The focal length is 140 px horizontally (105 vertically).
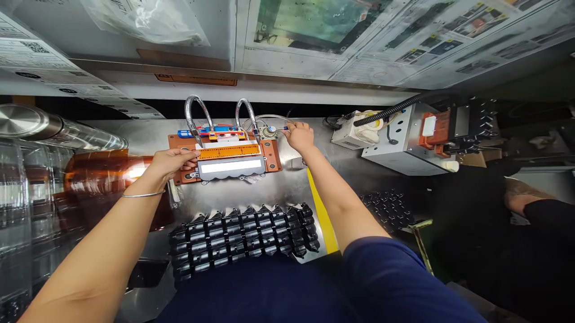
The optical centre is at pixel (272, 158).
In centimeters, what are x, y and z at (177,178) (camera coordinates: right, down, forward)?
(-28.0, 7.7, 41.6)

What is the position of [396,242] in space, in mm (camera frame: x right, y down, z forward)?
(183, 163, 208)

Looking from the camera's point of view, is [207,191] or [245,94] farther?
[207,191]

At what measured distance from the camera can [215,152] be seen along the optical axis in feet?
1.238

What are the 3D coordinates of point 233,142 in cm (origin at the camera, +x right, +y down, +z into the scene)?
(-11.2, -6.5, 40.6)

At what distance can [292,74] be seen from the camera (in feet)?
0.945

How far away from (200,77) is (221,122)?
0.801ft

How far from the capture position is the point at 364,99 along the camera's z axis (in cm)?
54.9

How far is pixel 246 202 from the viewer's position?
507mm

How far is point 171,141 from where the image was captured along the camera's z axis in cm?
42.7

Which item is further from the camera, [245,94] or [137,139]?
[137,139]

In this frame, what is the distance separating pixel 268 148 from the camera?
1.464 ft

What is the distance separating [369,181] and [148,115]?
0.978m

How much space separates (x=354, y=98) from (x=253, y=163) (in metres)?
0.500

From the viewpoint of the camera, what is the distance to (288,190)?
1.756 ft

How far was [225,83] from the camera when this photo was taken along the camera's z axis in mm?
312

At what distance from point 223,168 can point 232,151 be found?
2.49 inches

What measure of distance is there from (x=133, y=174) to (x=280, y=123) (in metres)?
0.496

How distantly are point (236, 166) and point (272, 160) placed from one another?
122mm

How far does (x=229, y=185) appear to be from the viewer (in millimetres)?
529
